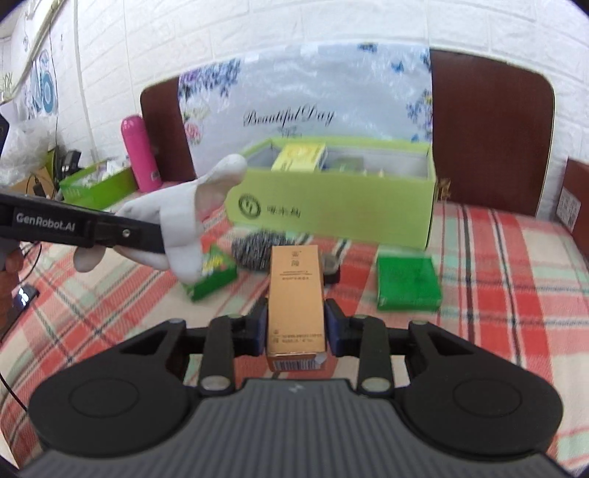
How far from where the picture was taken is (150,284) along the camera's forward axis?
303mm

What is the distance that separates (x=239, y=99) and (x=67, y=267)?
1.415 ft

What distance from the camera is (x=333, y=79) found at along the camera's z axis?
369 mm

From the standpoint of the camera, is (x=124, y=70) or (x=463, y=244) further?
(x=124, y=70)

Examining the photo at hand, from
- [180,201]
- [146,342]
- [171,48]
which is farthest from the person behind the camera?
[171,48]

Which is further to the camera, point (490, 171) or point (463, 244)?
point (490, 171)

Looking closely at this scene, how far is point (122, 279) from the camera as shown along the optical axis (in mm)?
314

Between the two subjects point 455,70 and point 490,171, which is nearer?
point 455,70

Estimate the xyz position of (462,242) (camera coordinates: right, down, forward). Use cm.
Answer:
(21.0, 0.3, 29.9)

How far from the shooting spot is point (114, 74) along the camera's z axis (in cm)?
55.0

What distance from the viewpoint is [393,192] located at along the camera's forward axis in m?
0.269

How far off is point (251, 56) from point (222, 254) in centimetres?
35.0

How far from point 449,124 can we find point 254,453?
43.3 cm

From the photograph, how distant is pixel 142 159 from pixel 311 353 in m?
0.635

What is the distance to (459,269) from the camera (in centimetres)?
26.5

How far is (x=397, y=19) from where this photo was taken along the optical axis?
29.3 centimetres

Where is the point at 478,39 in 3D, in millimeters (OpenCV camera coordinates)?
(274, -299, 254)

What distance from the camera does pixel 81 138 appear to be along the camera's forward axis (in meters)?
0.769

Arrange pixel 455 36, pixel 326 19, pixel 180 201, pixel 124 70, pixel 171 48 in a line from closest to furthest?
pixel 180 201 → pixel 455 36 → pixel 326 19 → pixel 171 48 → pixel 124 70

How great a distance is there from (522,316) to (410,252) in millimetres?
152

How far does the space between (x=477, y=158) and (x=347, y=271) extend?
278mm

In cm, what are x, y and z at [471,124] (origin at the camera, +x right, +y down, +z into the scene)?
(26.0, -17.0, 31.8)

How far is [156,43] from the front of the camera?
1.500 feet
